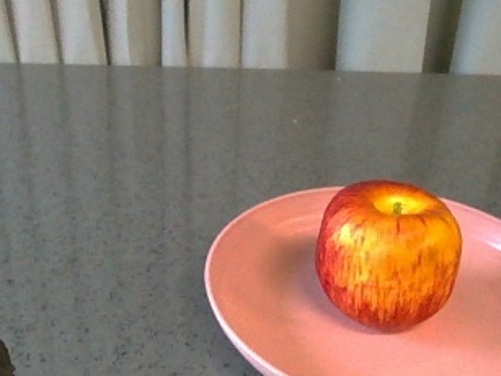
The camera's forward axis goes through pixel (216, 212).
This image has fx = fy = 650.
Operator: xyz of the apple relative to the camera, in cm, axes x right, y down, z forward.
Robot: [8.0, 1.9, 30.0]
